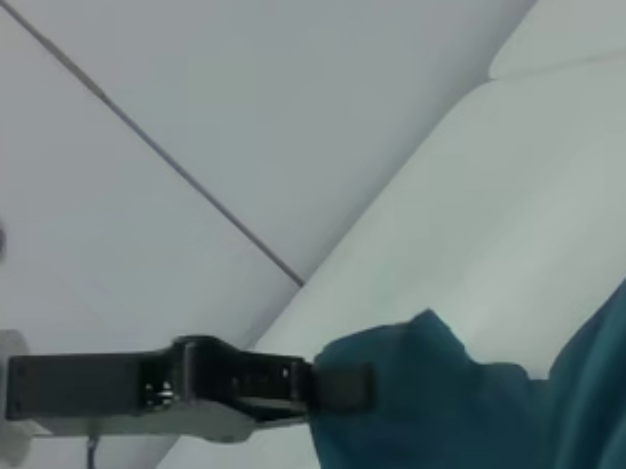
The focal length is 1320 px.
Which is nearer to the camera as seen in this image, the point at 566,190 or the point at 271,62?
the point at 566,190

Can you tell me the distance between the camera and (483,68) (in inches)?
36.22

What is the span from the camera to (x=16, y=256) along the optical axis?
81.8 cm

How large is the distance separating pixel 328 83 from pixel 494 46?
125 mm

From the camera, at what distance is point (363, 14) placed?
0.889 m

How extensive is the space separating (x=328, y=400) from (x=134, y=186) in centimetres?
35.1

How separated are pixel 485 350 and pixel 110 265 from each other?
31.0 centimetres

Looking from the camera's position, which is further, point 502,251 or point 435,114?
point 435,114

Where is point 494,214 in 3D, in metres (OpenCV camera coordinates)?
(0.099, -0.011, 0.718)

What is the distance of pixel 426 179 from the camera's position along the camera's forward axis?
842 millimetres

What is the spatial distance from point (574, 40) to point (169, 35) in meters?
0.253

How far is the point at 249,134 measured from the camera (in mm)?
867

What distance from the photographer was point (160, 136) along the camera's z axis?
847 millimetres

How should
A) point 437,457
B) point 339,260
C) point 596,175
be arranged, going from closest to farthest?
point 437,457 → point 596,175 → point 339,260

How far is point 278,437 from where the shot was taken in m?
0.728

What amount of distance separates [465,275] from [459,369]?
0.158m

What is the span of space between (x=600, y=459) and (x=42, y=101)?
47.5cm

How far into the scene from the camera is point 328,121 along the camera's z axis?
88.6 centimetres

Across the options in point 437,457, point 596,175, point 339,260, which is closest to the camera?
point 437,457

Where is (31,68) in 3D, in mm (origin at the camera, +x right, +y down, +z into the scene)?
(-171, -101, 816)

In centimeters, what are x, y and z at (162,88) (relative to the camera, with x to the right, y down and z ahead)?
(-9.5, -9.2, 84.6)

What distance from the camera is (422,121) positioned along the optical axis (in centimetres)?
90.8

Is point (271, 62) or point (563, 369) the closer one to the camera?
point (563, 369)
